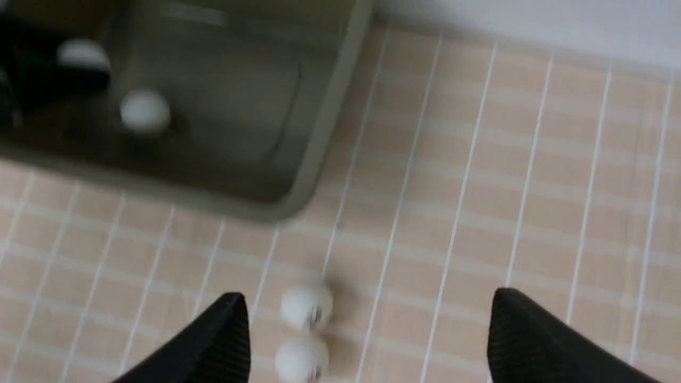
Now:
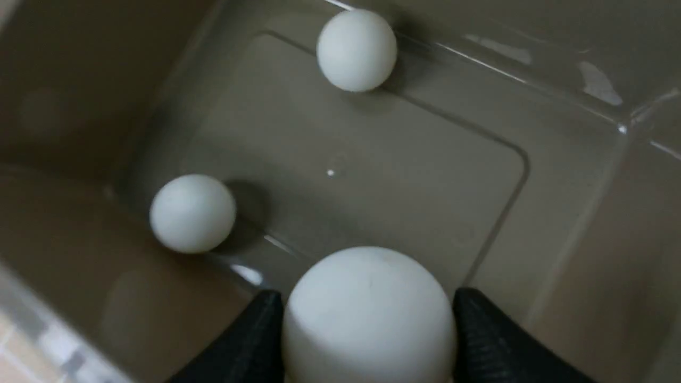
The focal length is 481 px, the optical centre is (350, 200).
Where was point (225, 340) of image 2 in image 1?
on the gripper
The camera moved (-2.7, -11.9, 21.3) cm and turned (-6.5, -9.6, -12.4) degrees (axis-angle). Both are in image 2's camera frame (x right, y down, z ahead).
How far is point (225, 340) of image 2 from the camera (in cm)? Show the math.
Same point in image 1: it moves with the camera, so can't triangulate
Estimated depth ≈ 9.1 cm
